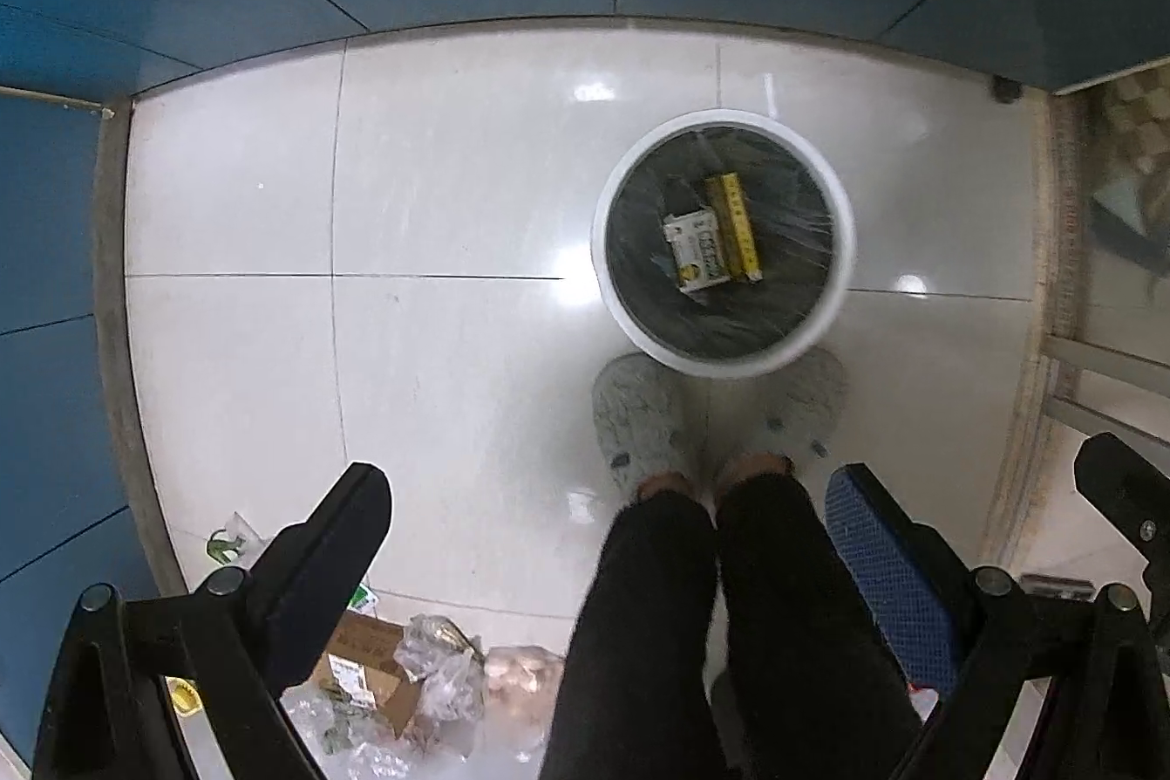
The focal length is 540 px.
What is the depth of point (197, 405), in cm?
82.1
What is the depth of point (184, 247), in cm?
78.1
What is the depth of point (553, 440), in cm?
78.8
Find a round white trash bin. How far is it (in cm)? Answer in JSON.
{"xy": [729, 328], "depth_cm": 58.8}
